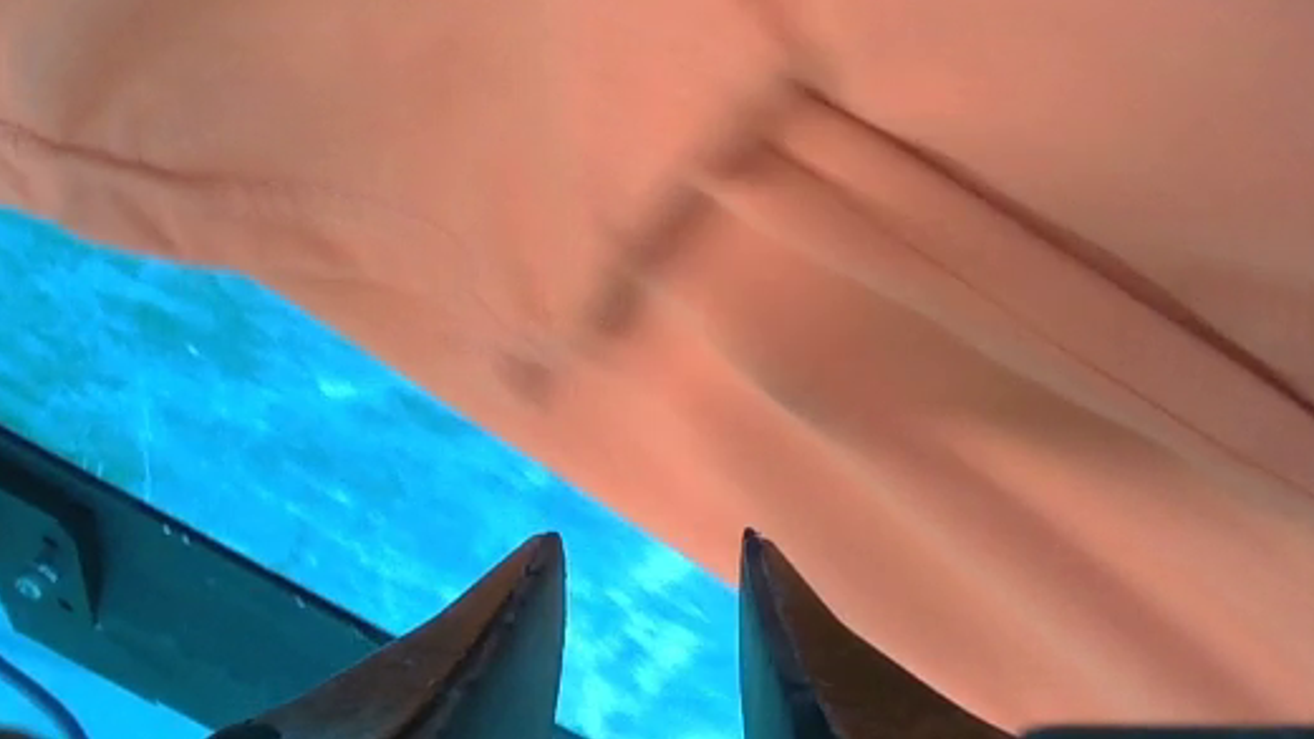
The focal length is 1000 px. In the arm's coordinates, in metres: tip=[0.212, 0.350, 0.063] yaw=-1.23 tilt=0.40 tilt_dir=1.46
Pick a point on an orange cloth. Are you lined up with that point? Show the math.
Orange cloth: at (962, 215)
Going straight down, the gripper lands at: (757, 368)
Gap right in the picture ≈ 0.033 m
Gap up in the picture ≈ 0.041 m
Picture right, in the arm's axes = (cos(yaw), sin(yaw)) = (cos(-1.23), sin(-1.23)) = (0.334, -0.942)
Picture up, in the arm's axes = (-sin(yaw), cos(yaw)) = (0.942, 0.334)
Move = gap right * picture right + gap up * picture up = 0.033 * (0.334, -0.942) + 0.041 * (0.942, 0.334) = (0.050, -0.017) m
Goal = tip + move = (0.212, 0.350) + (0.050, -0.017) = (0.262, 0.333) m
Distance to move = sqrt(0.050^2 + (-0.017)^2) = 0.053 m
Lined up (within 0.02 m)? 0.053 >= 0.02, so no
